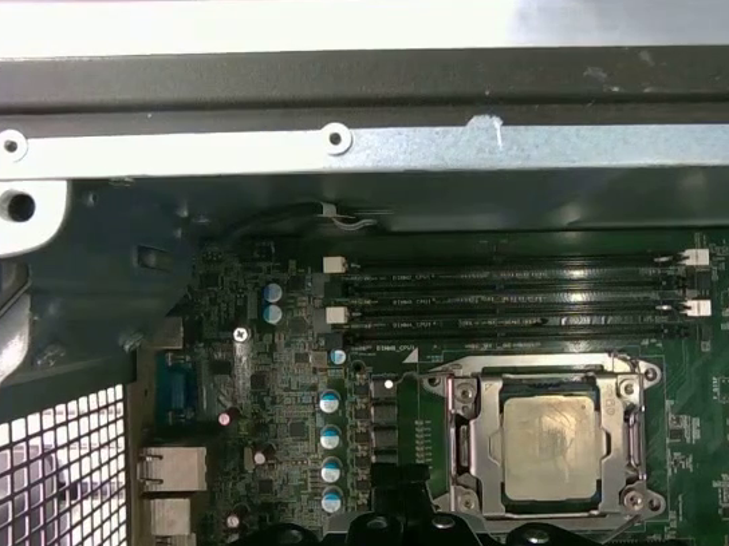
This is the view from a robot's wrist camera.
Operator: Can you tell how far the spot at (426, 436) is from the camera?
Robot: Estimated at 9 in.
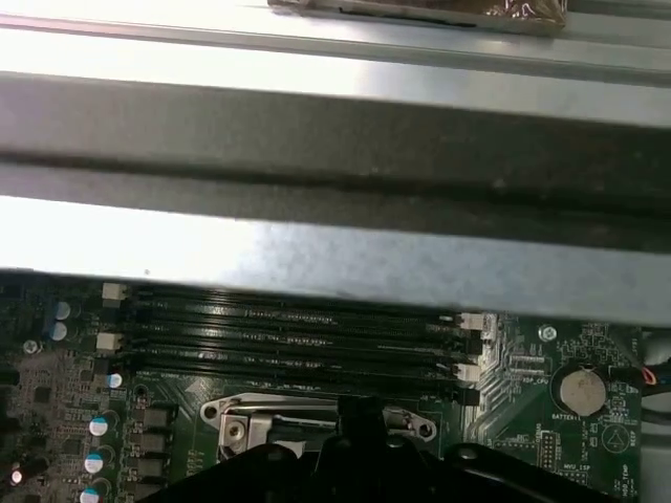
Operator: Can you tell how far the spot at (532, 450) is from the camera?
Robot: Estimated at 7 in.
